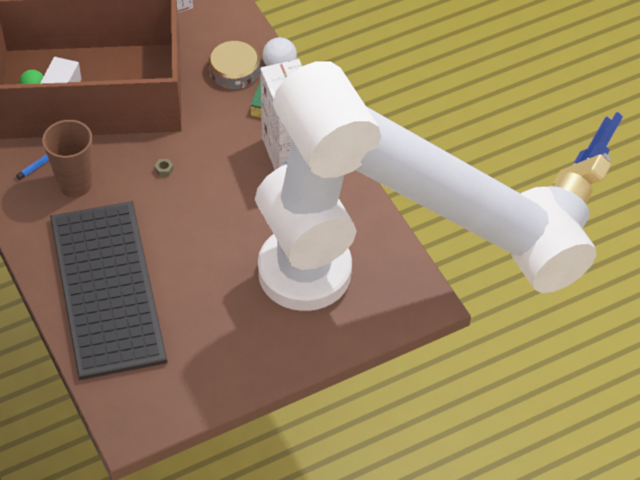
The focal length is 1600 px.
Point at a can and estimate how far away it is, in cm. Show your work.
Position in the image: (234, 65)
Edge pixels: (209, 65), (259, 65)
Size in pixels = 259 - 209 = 50 px
Actual size ~ 8.3 cm
Distance = focal length * actual size / size in pixels = 1600 * 8.3 / 50 = 265.6 cm
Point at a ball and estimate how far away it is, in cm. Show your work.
Position in the image: (279, 51)
Edge pixels: (263, 54), (294, 46)
Size in pixels = sqrt((294 - 263)**2 + (54 - 46)**2) = 32 px
Actual size ~ 5.3 cm
Distance = focal length * actual size / size in pixels = 1600 * 5.3 / 32 = 265.0 cm
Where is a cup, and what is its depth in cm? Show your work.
Position in the image: (70, 156)
Edge pixels: (67, 120), (67, 195)
Size in pixels = 195 - 120 = 75 px
Actual size ~ 12.0 cm
Distance = focal length * actual size / size in pixels = 1600 * 12.0 / 75 = 256.0 cm
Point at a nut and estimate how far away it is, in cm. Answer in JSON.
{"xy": [164, 164], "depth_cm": 254.7}
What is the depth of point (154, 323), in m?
2.355
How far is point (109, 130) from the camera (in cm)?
258.3
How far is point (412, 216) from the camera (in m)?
3.479
